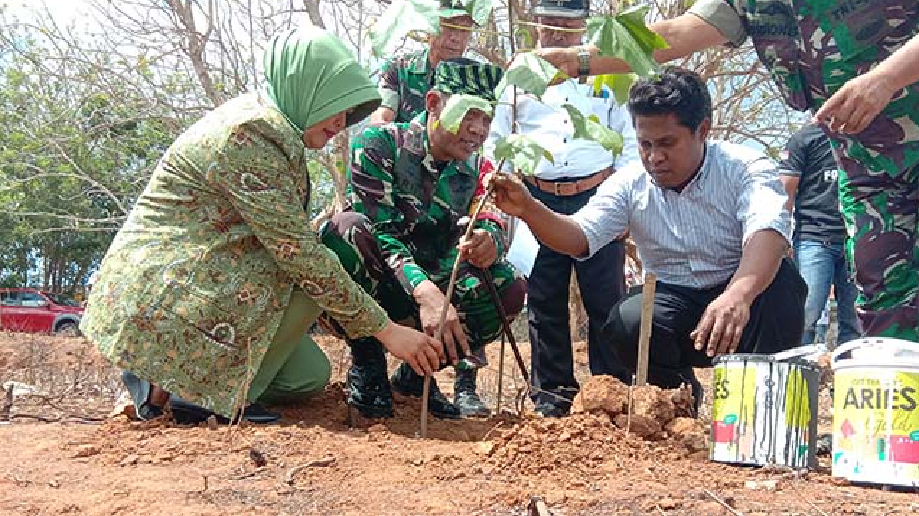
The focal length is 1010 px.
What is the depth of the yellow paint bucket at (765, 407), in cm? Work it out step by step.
Edges: (794, 349), (794, 469)
Actual size ≈ 25.8 cm
Size in pixels = 469 − 349 = 120 px
Distance = focal length × actual size ÷ size in pixels = 1010 × 25.8 ÷ 120 = 217.2 cm
